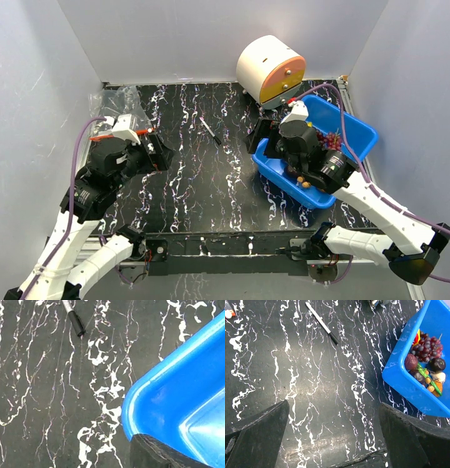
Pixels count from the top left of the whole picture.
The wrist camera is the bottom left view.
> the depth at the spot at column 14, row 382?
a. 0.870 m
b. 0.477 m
b.
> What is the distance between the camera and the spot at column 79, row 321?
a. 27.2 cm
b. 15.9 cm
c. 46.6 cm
c.
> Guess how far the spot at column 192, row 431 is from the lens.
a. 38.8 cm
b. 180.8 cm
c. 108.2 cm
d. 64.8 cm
a.
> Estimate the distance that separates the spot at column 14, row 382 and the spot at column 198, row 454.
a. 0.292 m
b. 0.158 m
a.
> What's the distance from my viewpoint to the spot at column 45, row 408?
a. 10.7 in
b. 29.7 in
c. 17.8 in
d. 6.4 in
c.
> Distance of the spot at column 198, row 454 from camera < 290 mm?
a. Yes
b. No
b.
